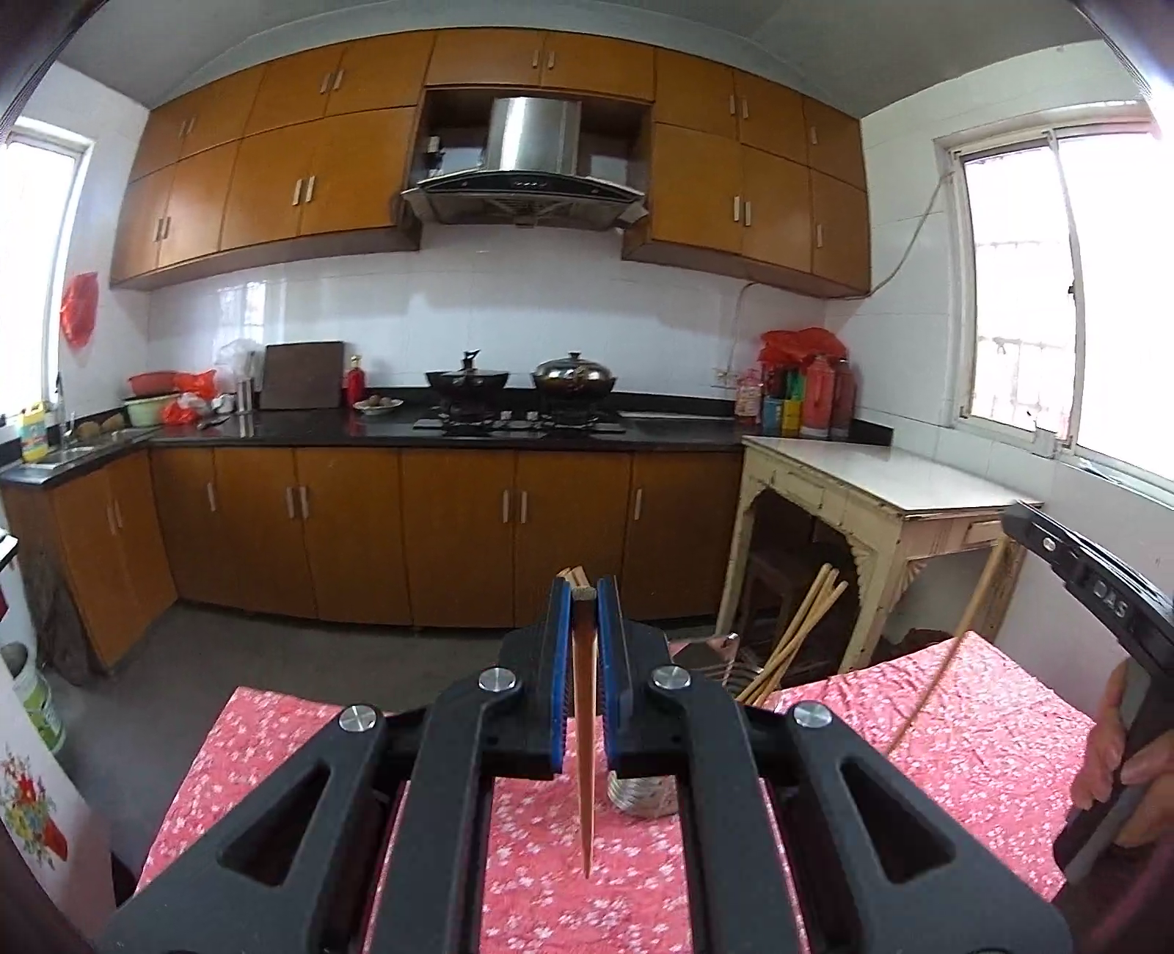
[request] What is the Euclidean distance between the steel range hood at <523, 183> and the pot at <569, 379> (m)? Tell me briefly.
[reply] About 0.71 m apart.
